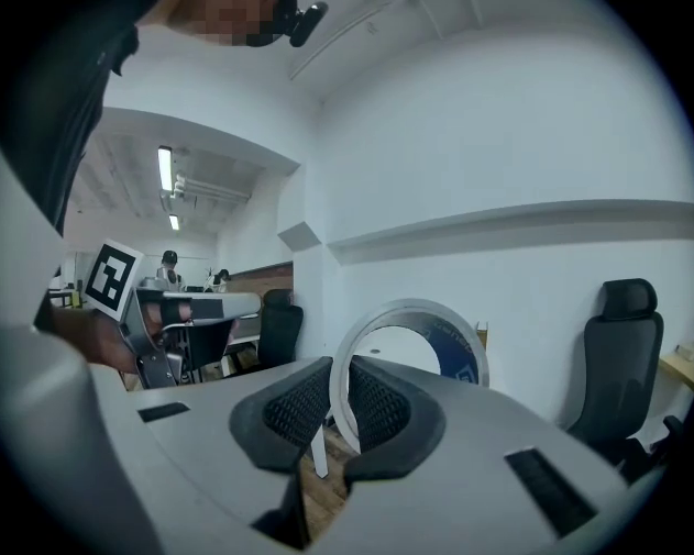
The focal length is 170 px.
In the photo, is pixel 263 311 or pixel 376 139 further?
pixel 263 311

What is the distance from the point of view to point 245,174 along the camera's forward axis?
2.212 m

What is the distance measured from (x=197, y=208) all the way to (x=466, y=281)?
4.834 m

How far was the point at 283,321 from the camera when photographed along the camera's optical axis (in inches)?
48.92

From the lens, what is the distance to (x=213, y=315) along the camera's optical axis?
0.407ft

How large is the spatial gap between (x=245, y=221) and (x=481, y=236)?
311.8cm

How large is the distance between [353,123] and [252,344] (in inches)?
106.54

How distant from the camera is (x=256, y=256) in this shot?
208.9cm

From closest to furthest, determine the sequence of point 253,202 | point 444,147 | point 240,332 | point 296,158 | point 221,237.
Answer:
1. point 444,147
2. point 296,158
3. point 240,332
4. point 253,202
5. point 221,237

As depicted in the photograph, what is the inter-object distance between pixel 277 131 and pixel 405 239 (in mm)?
1230

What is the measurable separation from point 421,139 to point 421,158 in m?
0.135

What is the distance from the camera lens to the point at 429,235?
0.840m

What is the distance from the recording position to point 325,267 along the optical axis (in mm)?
1147

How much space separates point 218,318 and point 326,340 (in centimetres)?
106.7

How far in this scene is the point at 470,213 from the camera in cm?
59.5

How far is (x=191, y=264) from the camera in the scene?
4.015 m

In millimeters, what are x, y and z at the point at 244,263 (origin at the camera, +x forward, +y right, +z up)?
(2437, -1657, 228)

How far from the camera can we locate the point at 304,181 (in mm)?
1066

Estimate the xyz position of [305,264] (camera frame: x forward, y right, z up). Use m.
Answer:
(1.258, -0.323, 0.102)

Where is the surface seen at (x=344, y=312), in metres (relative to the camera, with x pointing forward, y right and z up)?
(1.233, -0.017, -0.265)

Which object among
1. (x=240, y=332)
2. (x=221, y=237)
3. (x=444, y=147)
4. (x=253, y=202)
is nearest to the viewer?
(x=444, y=147)

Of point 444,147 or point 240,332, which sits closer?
point 444,147
